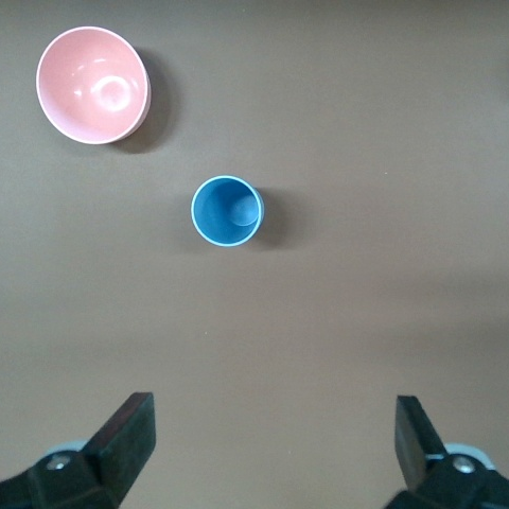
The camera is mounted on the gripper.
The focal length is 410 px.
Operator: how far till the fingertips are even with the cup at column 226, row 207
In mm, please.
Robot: 404
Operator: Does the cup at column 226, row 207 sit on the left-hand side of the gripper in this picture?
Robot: Yes
